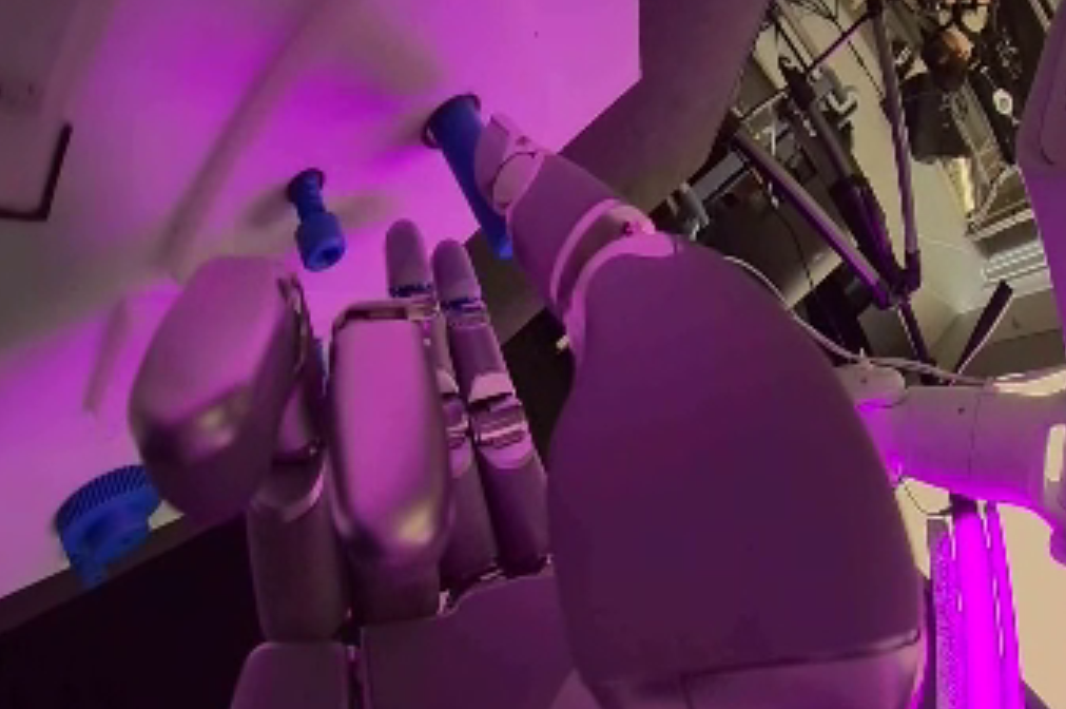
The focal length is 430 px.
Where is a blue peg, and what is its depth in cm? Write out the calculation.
Location: (314, 219)
Edges: (299, 175), (330, 268)
Size in pixels = √((330 − 299)² + (268 − 175)²) = 98 px
Real size ≈ 2.5 cm
Depth = focal length × real size / size in pixels = 430 × 2.5 / 98 = 11.0 cm
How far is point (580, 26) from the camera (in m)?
0.155
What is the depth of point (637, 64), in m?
0.217
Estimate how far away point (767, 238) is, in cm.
152.9
